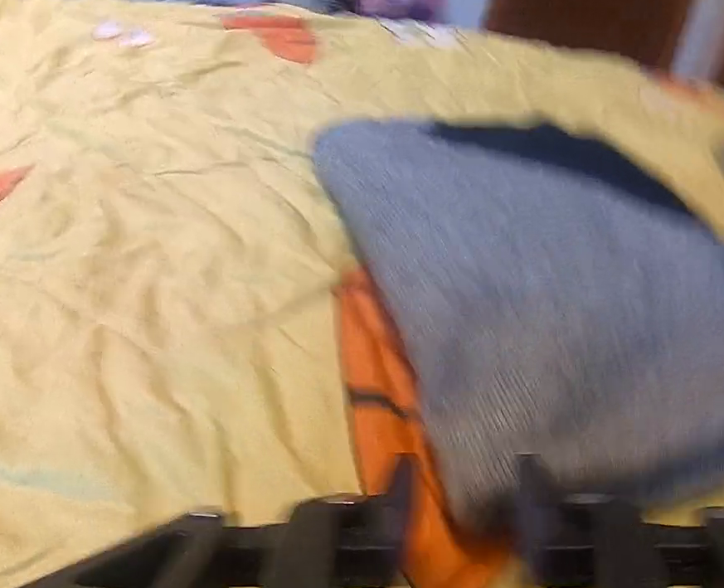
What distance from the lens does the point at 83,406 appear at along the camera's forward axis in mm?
198

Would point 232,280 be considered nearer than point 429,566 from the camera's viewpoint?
No

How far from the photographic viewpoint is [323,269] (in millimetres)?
283

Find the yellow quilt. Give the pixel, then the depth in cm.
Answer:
(85, 283), 24.9 cm

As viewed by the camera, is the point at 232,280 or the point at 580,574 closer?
the point at 580,574

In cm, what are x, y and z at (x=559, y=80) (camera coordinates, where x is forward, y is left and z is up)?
(62.3, -20.8, 23.5)

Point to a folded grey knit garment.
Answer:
(558, 308)

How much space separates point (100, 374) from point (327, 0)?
75.32 inches

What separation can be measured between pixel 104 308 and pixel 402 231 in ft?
0.431

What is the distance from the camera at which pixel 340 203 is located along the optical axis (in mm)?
316

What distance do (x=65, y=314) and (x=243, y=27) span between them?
0.438 m

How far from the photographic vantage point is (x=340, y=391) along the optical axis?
0.224m

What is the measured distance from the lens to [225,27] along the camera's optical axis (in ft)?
1.907

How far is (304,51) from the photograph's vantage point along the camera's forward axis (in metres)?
0.555

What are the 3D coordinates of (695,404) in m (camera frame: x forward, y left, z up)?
(0.190, -0.114, -0.038)

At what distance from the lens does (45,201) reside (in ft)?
0.969

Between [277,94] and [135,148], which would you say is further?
[277,94]

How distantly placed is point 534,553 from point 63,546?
0.136 m

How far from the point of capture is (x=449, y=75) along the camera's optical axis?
572mm
